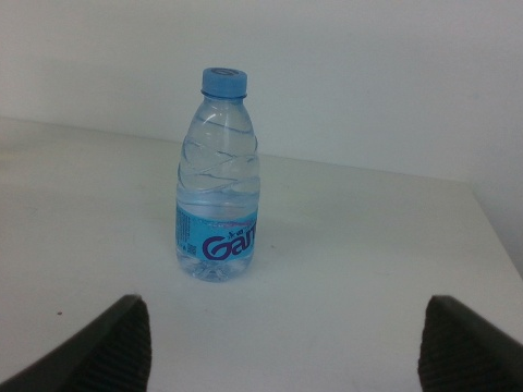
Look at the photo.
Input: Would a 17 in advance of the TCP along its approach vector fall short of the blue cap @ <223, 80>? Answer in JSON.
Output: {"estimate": false}
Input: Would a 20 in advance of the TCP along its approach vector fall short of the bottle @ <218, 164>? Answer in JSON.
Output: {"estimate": false}
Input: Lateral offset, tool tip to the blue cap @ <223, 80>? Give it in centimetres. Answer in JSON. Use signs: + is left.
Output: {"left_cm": 3.5}
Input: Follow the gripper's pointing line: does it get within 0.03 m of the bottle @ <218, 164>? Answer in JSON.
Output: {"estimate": false}
